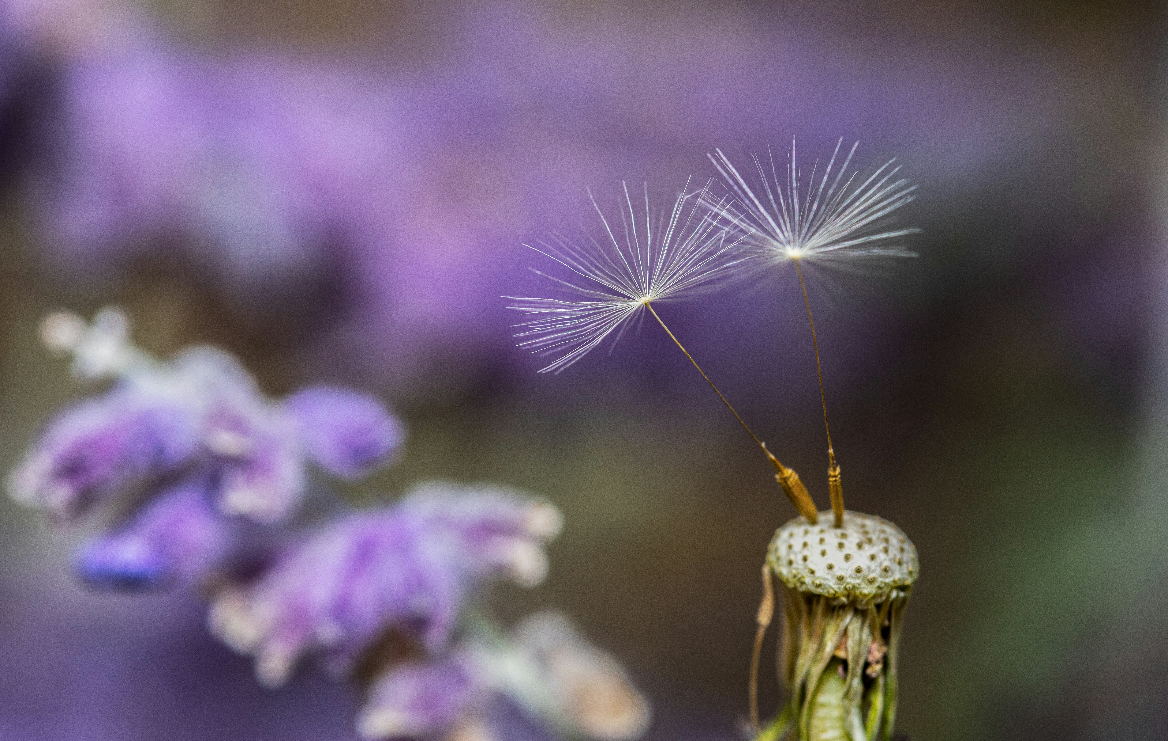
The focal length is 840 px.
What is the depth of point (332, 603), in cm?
4.4
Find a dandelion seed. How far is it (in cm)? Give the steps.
Position in the image: (638, 286)
Opposite edges: (554, 235), (815, 510)
Apparent size = √((815 − 554)² + (510 − 235)²) = 379 px
True size ≈ 1.7 cm
Depth = focal length × true size ÷ apparent size = 840 × 1.7 ÷ 379 = 3.8 cm
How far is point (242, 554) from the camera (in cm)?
4.8
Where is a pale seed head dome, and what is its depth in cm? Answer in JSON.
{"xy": [843, 557], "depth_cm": 3.1}
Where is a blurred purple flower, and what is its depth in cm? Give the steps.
Position in the image: (190, 428)
Opposite edges: (50, 425), (397, 442)
Apparent size = √((397 − 50)² + (442 − 425)²) = 347 px
True size ≈ 1.9 cm
Depth = focal length × true size ÷ apparent size = 840 × 1.9 ÷ 347 = 4.6 cm
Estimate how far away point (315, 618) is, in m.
0.044
